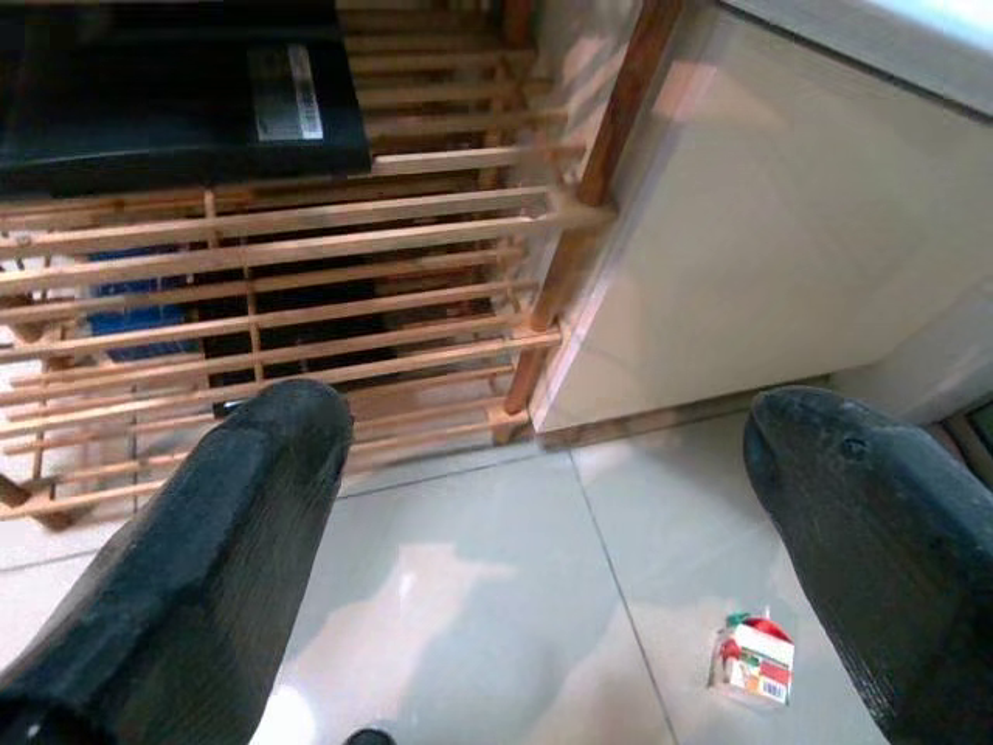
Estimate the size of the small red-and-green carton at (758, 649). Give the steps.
Actual size ≈ 10.1 cm
Endpoints: (745, 701), (766, 619)
Size in pixels = √((766 - 745)² + (701 - 619)²) = 85 px
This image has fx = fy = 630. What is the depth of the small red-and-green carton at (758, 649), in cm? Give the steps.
Depth = focal length × actual size / size in pixels = 630 × 10.1 / 85 = 74.9 cm
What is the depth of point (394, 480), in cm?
81.7
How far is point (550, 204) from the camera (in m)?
0.50
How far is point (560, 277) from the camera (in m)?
0.58
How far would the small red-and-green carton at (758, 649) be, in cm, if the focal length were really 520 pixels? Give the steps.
Depth = focal length × actual size / size in pixels = 520 × 10.1 / 85 = 61.8 cm
